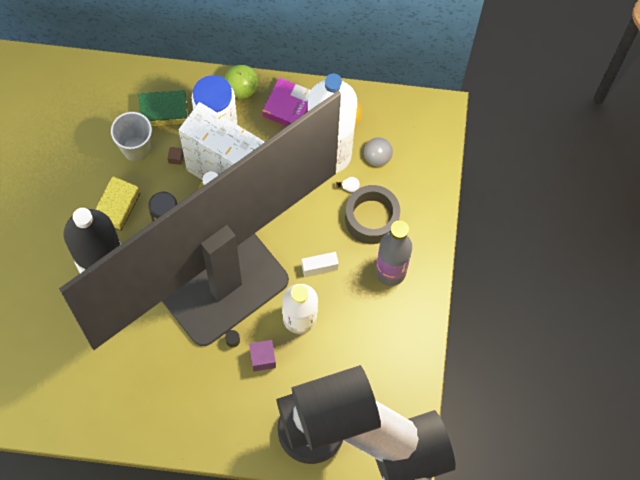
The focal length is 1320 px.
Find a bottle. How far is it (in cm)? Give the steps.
Location: (394, 255)
Edges: (379, 249), (410, 257)
Apparent size = √((410 - 379)² + (257 - 249)²) = 32 px
Actual size ≈ 5.7 cm
Depth = focal length · actual size / apparent size = 1320 · 5.7 / 32 = 235.1 cm
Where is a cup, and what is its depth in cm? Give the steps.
Location: (132, 135)
Edges: (131, 112), (131, 160)
Apparent size = 160 - 112 = 48 px
Actual size ≈ 9.3 cm
Depth = focal length · actual size / apparent size = 1320 · 9.3 / 48 = 255.8 cm
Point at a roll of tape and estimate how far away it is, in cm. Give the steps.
Location: (365, 196)
Edges: (350, 233), (391, 192)
Apparent size = √((391 - 350)² + (233 - 192)²) = 58 px
Actual size ≈ 11.1 cm
Depth = focal length · actual size / apparent size = 1320 · 11.1 / 58 = 252.6 cm
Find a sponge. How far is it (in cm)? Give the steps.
Location: (164, 107)
Edges: (139, 110), (186, 106)
Apparent size = √((186 - 139)² + (110 - 106)²) = 47 px
Actual size ≈ 9.2 cm
Depth = focal length · actual size / apparent size = 1320 · 9.2 / 47 = 258.4 cm
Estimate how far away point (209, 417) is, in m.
2.407
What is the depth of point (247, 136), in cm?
239.0
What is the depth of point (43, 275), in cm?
249.4
